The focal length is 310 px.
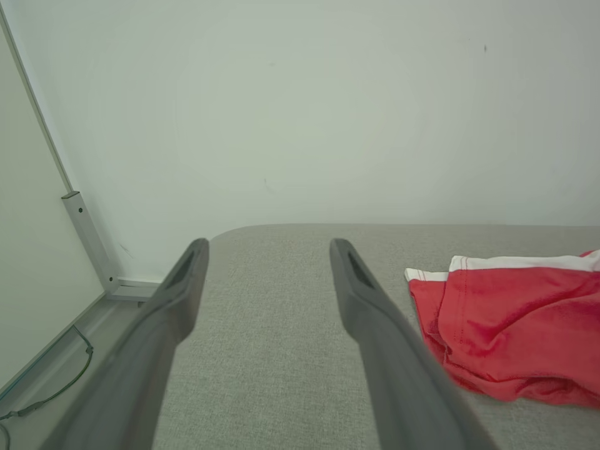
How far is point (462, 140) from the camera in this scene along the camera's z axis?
1.839 feet

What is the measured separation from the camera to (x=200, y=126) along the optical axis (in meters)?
0.61

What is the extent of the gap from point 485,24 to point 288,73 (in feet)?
1.03

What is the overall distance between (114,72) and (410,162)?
2.020 feet

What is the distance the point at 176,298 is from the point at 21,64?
32.23 inches

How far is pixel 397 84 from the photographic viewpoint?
1.746 ft

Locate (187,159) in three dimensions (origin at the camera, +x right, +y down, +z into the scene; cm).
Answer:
(-25.0, -14.4, 65.0)

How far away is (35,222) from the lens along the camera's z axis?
1.985ft

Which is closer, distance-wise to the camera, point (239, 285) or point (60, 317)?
point (239, 285)

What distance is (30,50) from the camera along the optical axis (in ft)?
1.86

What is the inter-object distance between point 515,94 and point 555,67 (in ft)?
0.21

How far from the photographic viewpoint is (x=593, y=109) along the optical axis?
511 millimetres

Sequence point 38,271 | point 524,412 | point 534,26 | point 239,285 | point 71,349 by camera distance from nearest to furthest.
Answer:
point 524,412
point 239,285
point 534,26
point 38,271
point 71,349

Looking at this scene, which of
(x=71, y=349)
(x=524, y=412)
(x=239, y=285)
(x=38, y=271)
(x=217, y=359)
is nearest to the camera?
(x=524, y=412)

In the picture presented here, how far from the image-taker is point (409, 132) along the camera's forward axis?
56.5cm

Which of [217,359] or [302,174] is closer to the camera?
[217,359]

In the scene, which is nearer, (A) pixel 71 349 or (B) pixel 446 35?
(B) pixel 446 35

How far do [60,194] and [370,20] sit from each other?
2.466 feet

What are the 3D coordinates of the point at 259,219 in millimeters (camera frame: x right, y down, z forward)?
(-95, -12, 695)

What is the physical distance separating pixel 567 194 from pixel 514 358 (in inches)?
19.51

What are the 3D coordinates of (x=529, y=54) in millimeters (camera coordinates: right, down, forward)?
(354, -264, 488)

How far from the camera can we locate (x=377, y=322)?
0.08 m

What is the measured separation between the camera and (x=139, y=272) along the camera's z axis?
847 mm
